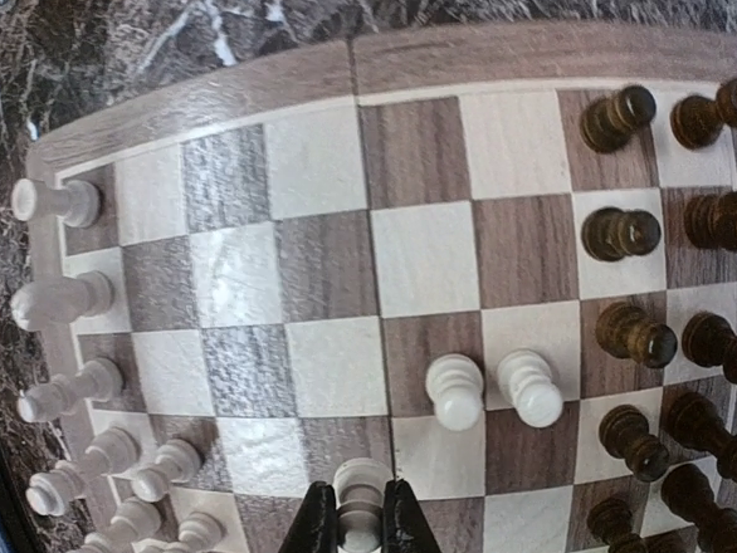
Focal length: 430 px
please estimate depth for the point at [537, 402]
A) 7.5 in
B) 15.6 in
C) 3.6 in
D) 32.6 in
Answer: C)
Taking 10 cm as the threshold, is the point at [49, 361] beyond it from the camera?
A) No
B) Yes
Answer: B)
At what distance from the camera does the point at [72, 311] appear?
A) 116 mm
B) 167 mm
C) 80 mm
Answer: A)
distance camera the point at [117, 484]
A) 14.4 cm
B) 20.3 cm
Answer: A)
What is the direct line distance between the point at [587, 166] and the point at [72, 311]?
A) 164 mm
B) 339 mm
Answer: A)
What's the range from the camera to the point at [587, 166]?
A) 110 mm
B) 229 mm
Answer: A)
